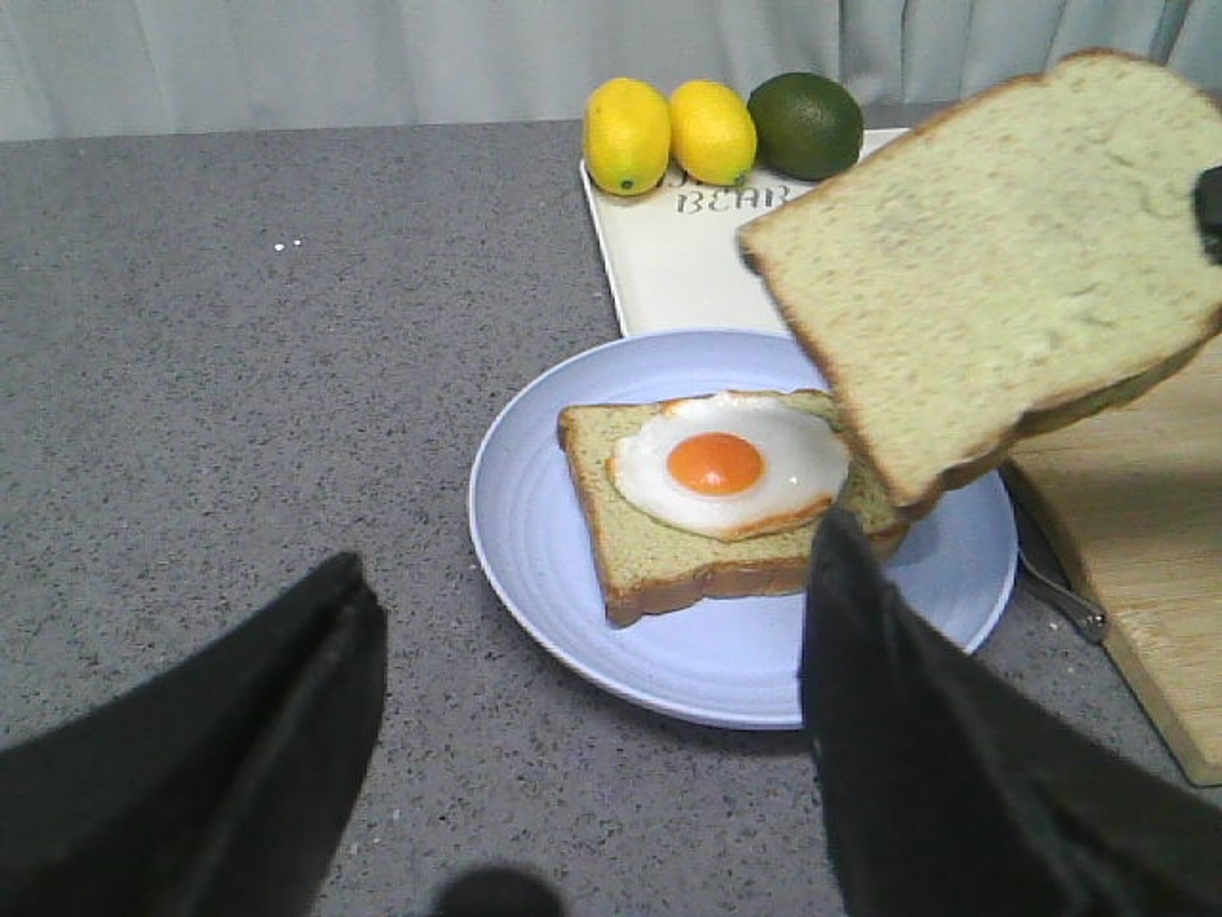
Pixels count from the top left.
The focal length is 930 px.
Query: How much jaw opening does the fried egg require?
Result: 10.2 centimeters
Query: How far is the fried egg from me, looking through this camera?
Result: 39.9 centimeters
